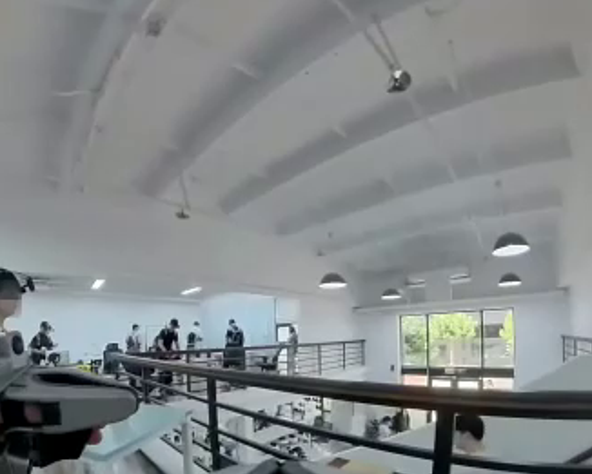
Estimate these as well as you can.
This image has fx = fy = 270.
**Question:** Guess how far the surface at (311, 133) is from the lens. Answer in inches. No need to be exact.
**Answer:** 145 inches, roughly.

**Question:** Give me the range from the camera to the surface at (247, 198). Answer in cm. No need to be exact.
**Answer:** About 488 centimetres.

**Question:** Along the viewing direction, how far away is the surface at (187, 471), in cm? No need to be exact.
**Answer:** Somewhere near 121 centimetres.

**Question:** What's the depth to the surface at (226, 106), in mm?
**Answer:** About 3032 millimetres from the camera.

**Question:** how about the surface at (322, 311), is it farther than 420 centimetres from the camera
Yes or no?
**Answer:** yes

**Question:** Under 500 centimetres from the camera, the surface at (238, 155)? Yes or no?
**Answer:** yes

